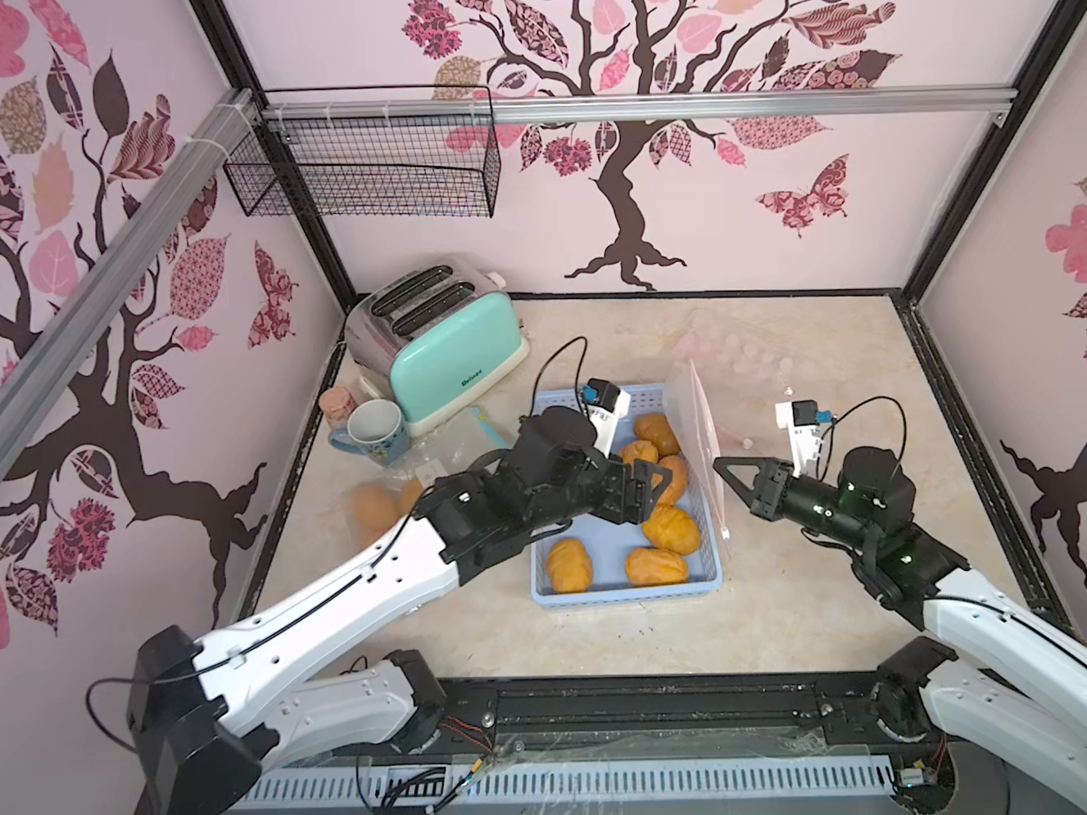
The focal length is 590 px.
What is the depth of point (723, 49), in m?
0.90
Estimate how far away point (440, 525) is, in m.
0.50
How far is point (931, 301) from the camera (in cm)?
124.2
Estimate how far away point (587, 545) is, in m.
0.89
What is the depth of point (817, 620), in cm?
83.6
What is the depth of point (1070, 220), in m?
0.87
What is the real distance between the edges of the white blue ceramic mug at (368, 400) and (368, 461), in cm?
9.7
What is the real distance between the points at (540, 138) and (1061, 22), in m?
0.79
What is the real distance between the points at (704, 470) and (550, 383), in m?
0.42
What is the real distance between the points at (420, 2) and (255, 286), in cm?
51.4
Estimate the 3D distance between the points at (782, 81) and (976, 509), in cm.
74.5
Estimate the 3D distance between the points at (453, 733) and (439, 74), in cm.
92.2
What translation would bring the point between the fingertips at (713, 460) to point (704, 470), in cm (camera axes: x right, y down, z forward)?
-1.3, 1.2, -0.1
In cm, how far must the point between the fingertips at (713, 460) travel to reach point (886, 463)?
21.3
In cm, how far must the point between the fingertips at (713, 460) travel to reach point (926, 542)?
24.9
